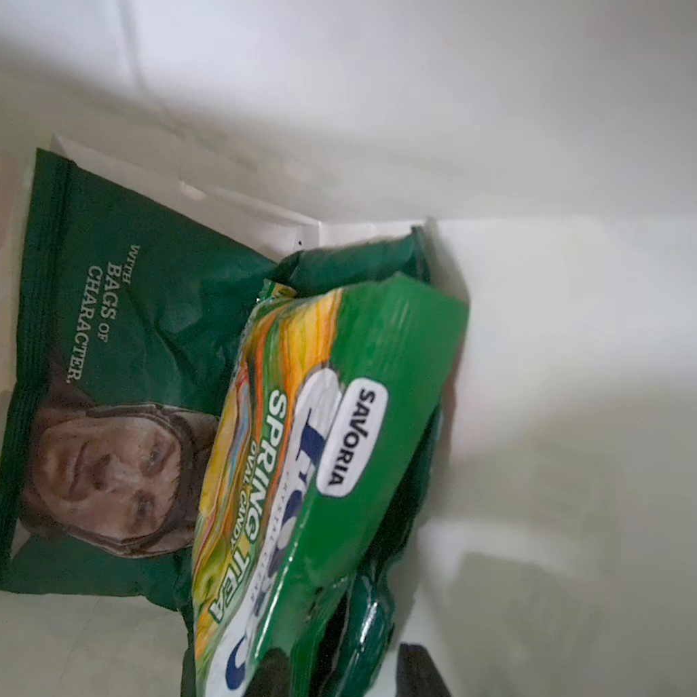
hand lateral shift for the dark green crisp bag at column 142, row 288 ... 9 cm to the left
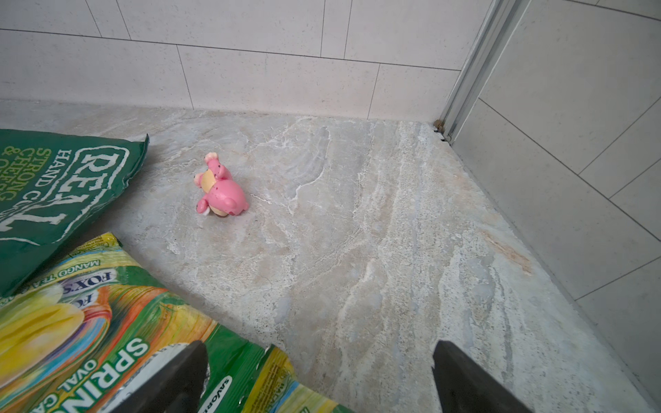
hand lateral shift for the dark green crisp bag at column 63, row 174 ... 26 cm to the left
